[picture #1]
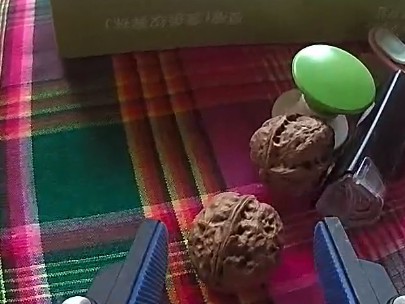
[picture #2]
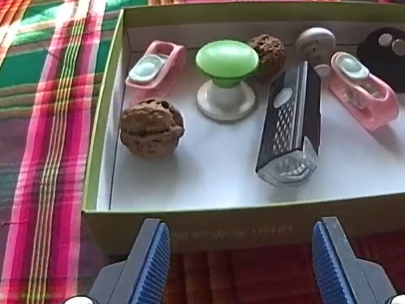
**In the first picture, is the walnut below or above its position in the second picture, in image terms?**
below

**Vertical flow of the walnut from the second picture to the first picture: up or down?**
down

